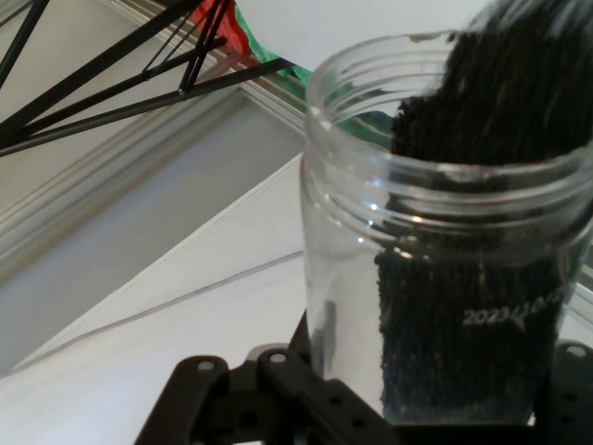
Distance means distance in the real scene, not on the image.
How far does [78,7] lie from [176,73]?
852 mm

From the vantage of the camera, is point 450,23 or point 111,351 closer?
point 450,23

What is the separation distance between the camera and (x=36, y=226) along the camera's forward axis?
1.09 m

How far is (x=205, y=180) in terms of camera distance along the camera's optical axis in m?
1.04

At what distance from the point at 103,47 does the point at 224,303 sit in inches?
45.16

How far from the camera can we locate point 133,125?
1.15 m

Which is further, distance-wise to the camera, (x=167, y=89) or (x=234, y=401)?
(x=167, y=89)

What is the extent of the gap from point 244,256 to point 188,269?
9.2 centimetres

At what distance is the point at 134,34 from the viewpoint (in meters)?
0.89

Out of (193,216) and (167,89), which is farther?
(167,89)

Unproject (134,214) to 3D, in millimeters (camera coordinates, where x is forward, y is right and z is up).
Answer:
(1054, -290, 15)

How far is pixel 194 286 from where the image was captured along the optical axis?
0.85 m

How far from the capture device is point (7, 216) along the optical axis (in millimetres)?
1085

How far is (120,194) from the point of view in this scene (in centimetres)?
111.5

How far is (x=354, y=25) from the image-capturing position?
21.69 inches

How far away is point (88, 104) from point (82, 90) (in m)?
0.39

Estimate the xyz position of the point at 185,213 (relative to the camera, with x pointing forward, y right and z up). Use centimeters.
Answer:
(99.4, -18.7, 1.6)
